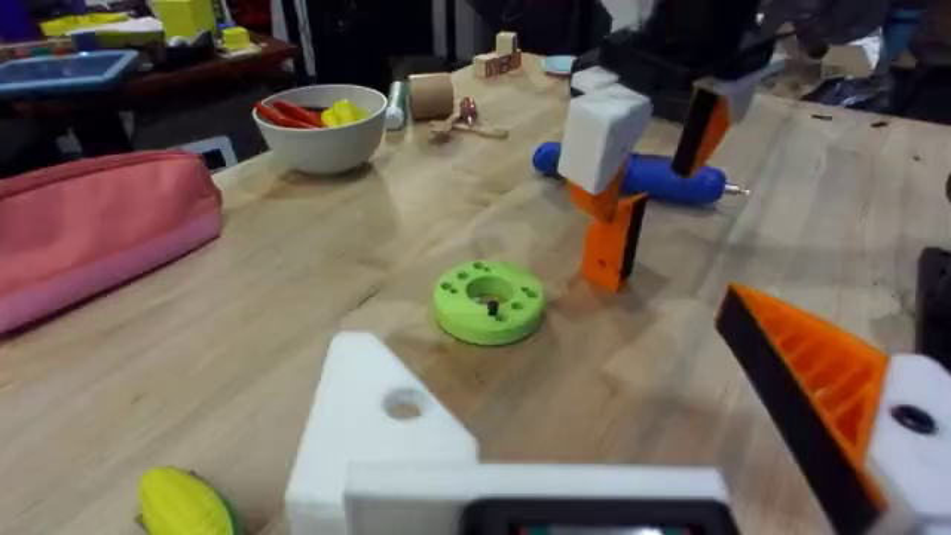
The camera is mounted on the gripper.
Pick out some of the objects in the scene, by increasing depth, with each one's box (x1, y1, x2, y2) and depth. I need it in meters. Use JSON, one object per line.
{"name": "yellow toy corn", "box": [140, 467, 241, 535], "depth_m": 0.280}
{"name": "green round disc", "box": [434, 260, 545, 346], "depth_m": 0.442}
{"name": "pink pencil case", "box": [0, 152, 221, 333], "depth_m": 0.449}
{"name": "blue cylindrical tool", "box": [533, 143, 749, 205], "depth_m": 0.564}
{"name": "white bowl", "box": [253, 85, 386, 174], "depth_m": 0.598}
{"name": "red chili pepper", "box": [254, 103, 315, 129], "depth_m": 0.628}
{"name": "red chili pepper", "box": [272, 101, 324, 128], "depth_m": 0.651}
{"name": "brown cardboard roll", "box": [409, 73, 455, 120], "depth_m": 0.755}
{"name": "wooden block", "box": [473, 52, 499, 79], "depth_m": 0.938}
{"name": "wooden block", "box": [495, 31, 519, 56], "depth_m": 0.947}
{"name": "blue tablet", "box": [0, 51, 138, 98], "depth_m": 1.239}
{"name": "yellow box", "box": [221, 27, 253, 52], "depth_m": 1.494}

